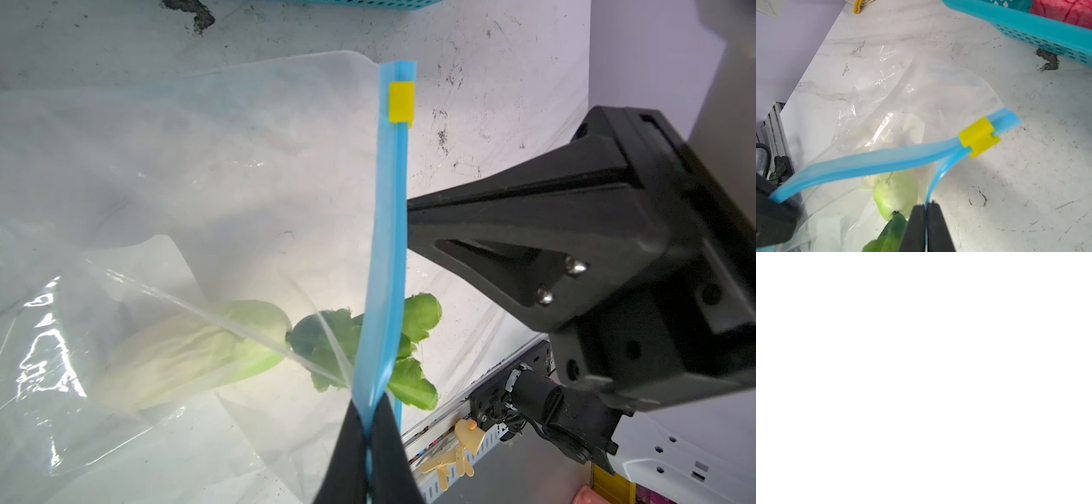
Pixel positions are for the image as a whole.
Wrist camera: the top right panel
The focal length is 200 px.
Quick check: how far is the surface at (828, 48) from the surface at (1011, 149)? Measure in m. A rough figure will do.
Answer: approx. 0.50 meters
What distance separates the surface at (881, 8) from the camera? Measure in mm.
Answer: approx. 423 millimeters
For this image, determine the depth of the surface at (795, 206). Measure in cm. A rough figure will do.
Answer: approx. 11 centimeters
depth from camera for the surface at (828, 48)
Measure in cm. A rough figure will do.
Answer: approx. 52 centimeters
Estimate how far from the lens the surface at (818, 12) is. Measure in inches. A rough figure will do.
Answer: approx. 21 inches
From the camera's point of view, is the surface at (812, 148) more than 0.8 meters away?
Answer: no
